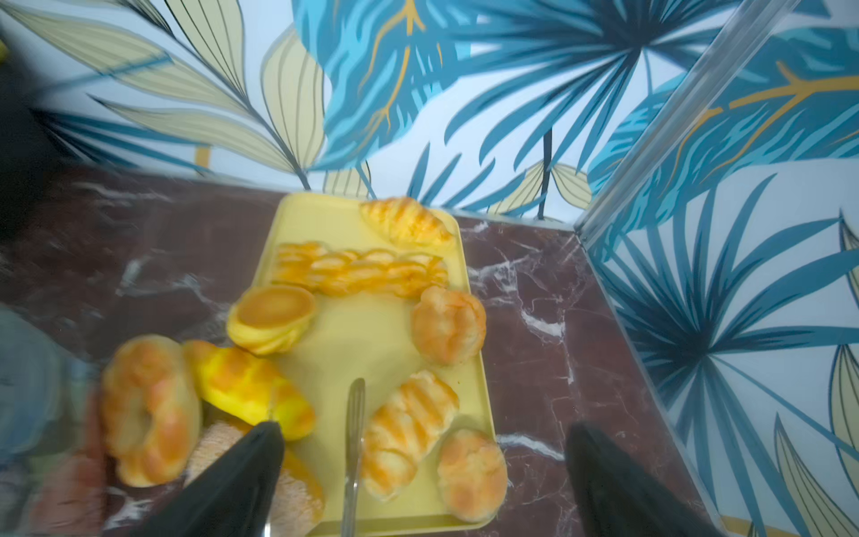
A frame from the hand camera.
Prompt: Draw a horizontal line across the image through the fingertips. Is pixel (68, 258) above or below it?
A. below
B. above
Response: B

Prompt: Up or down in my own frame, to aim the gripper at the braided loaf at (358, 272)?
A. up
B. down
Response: B

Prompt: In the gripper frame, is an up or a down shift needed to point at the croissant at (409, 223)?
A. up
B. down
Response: B

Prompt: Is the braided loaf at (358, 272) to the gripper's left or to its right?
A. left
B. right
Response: A

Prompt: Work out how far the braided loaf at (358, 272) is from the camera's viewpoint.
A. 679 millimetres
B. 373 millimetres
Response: B

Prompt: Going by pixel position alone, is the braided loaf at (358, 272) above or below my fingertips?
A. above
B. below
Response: A

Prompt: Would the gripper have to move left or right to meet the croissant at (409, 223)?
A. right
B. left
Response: B

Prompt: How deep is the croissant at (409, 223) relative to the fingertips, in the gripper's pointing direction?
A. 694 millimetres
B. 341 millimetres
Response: B

